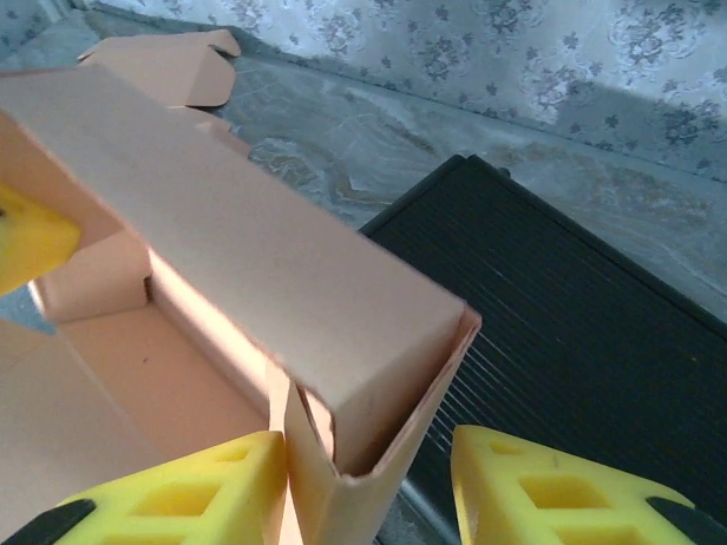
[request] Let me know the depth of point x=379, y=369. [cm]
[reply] 7.0 cm
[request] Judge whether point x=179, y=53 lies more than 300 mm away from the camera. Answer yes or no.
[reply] yes
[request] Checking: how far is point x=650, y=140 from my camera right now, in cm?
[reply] 42.1 cm
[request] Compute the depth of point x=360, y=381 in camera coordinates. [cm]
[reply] 6.8 cm
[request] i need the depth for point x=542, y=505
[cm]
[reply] 7.1 cm
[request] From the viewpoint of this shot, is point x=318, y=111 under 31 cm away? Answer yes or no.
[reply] no
